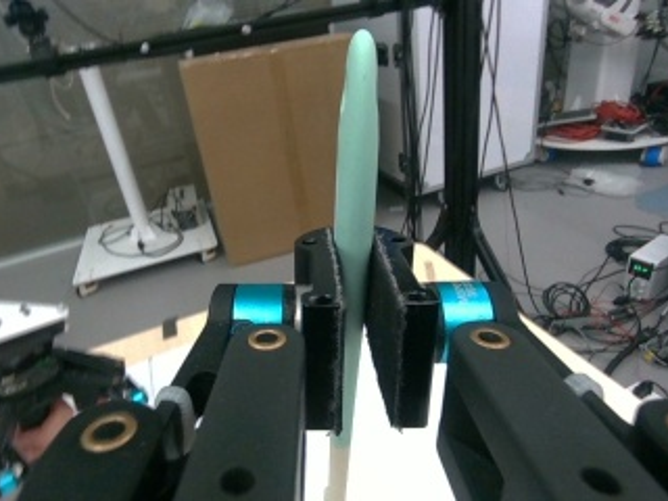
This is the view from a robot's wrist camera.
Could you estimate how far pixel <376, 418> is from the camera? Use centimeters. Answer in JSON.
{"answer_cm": 47.7}
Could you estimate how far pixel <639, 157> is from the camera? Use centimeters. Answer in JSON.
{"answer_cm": 268.1}
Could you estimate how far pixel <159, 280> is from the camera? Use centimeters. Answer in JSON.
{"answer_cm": 206.2}
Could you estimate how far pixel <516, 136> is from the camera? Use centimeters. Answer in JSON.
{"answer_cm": 238.8}
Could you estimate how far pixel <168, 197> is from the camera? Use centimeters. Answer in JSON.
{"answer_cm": 248.1}
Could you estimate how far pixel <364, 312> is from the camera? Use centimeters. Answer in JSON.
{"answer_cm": 11.0}
